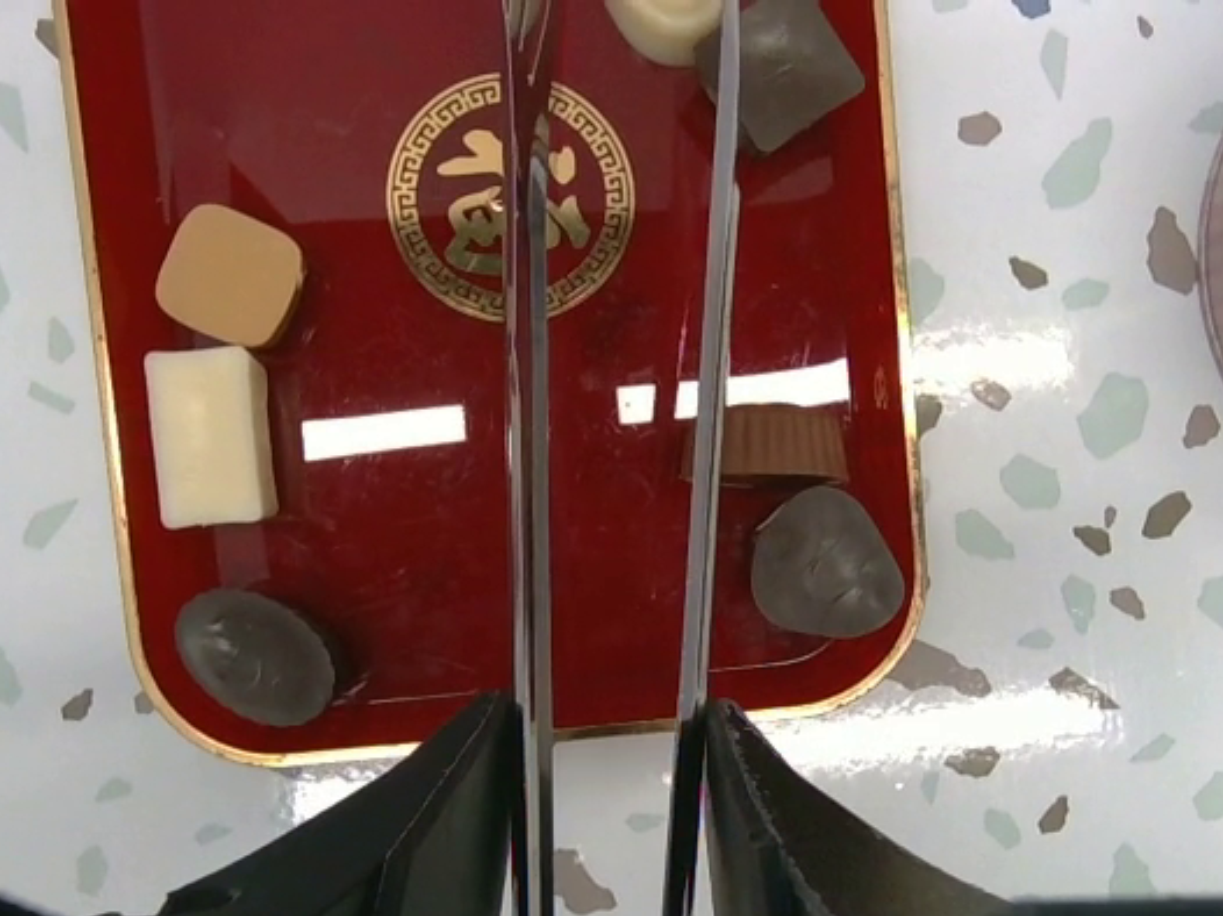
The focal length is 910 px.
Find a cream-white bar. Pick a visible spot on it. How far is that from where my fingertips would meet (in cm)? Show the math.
Where the fingertips would meet: at (606, 715), depth ≈ 14.8 cm
Cream-white bar: at (210, 394), depth ≈ 18.4 cm
Forward = object depth − fingertip depth = 18.4 − 14.8 = 3.6 cm
Right of the fingertips ≈ -8.3 cm
Down from the fingertips ≈ -5.9 cm
Distance = √(forward² + right² + down²) = √(3.6² + (-8.3)² + (-5.9)²) = 10.8 cm
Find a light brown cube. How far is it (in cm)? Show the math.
Position in the image: (231, 277)
Edges: (168, 249), (293, 307)
Size in the image = √((293 − 168)² + (307 − 249)²) = 138 px
Actual size ≈ 2.8 cm
Distance = focal length × actual size ÷ size in the image = 910 × 2.8 ÷ 138 = 18.5 cm
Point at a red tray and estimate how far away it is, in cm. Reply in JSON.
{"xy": [333, 117], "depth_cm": 20.0}
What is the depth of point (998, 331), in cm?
21.3
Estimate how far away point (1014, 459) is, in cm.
21.5
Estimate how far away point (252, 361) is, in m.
0.19
